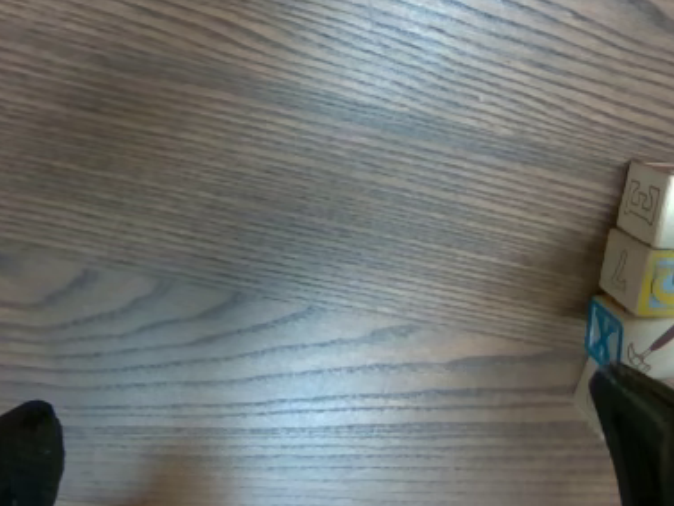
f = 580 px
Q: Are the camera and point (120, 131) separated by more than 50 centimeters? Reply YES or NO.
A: NO
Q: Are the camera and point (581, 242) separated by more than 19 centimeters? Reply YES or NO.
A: YES
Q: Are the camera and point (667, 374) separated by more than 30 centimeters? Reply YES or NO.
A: NO
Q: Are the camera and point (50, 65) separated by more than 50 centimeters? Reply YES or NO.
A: NO
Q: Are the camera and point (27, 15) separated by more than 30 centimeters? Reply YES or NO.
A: NO
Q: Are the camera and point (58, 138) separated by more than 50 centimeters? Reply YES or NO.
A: NO
